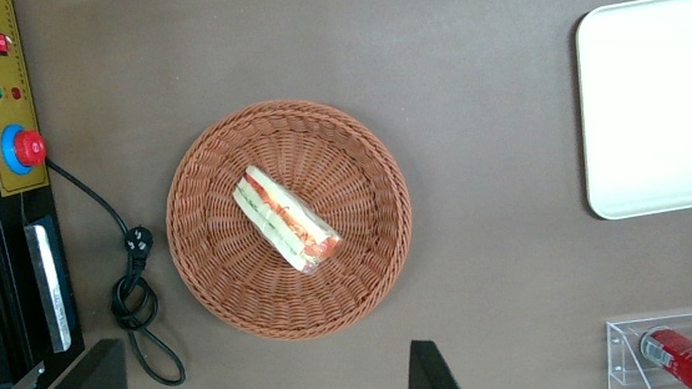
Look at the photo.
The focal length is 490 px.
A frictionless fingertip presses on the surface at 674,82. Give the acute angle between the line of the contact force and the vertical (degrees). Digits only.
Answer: 1
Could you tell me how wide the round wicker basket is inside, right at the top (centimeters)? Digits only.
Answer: 27.4
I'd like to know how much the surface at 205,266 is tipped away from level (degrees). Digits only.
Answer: 58
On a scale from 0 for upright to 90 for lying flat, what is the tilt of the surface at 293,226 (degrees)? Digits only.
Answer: 47
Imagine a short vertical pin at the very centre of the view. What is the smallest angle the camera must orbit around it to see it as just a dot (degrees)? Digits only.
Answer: 10
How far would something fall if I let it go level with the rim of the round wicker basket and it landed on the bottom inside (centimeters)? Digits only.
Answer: 4.3
